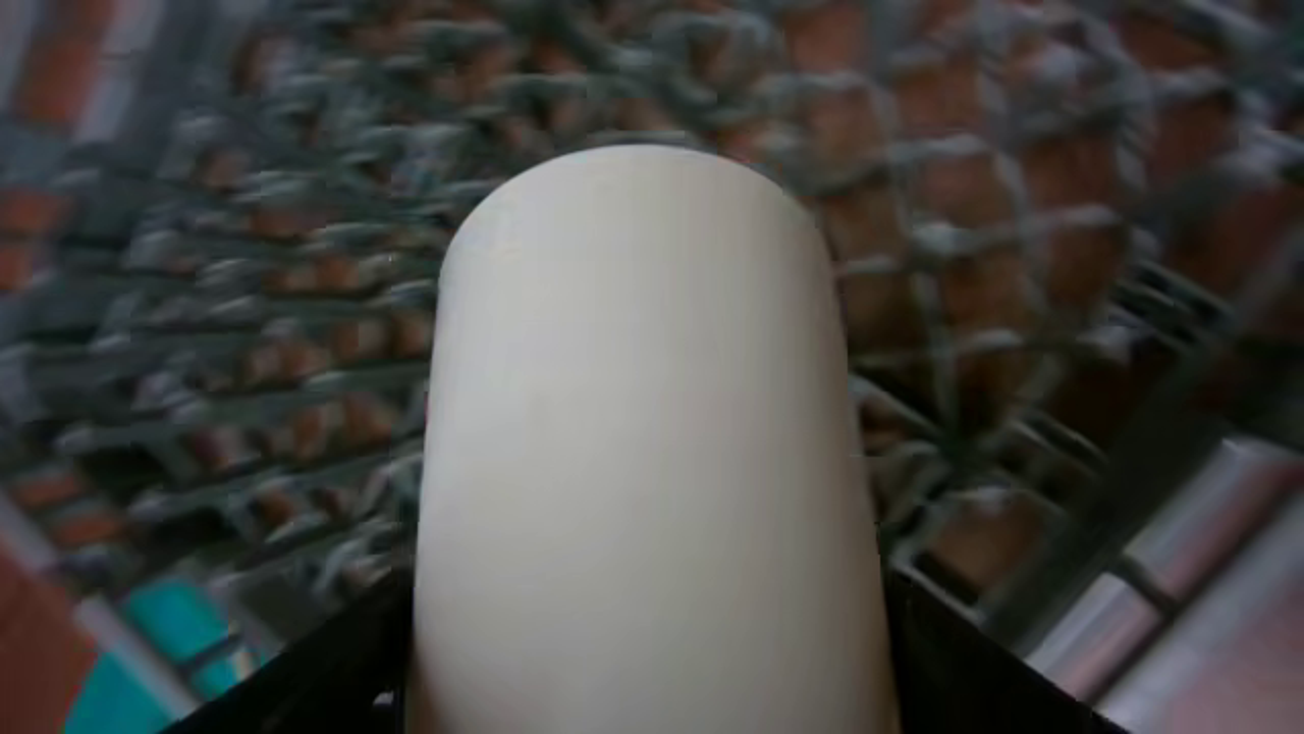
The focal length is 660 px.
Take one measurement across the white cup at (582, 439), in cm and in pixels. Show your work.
True size ≈ 6.0 cm
Edges: (426, 439), (858, 439)
Apparent size = 858 - 426 = 432 px
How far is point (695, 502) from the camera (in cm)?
7.3
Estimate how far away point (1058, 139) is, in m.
0.248
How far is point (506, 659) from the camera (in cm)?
7.0
